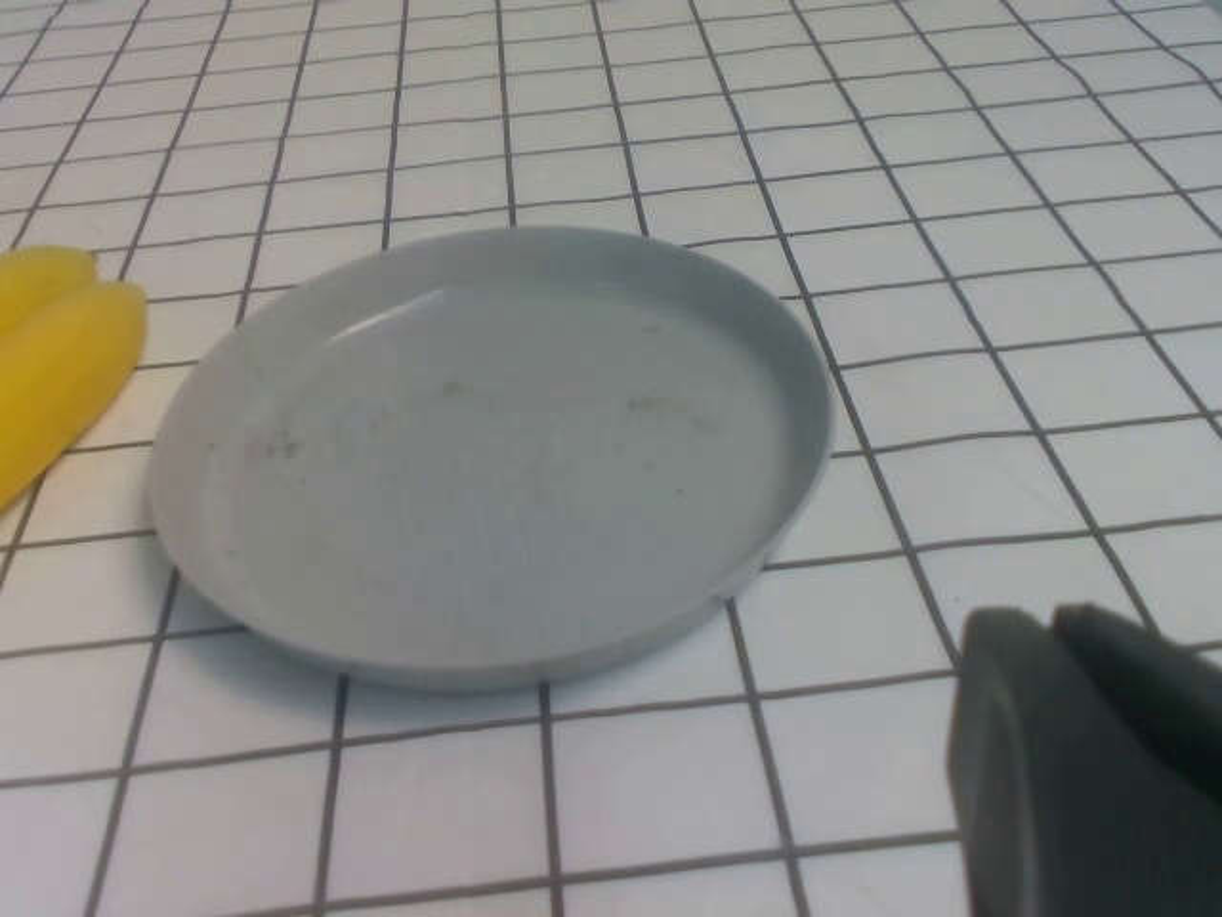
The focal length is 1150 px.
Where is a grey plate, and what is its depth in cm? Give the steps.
Pixel: (497, 440)
Edges: (151, 458), (827, 458)
Size in the image = 827 - 151 = 676 px
Actual size ≈ 18.5 cm
Distance from the camera = focal length * actual size / size in the image = 1150 * 18.5 / 676 = 31.5 cm
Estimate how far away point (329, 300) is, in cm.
38.5
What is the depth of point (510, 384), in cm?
36.4
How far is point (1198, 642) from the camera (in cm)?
27.5
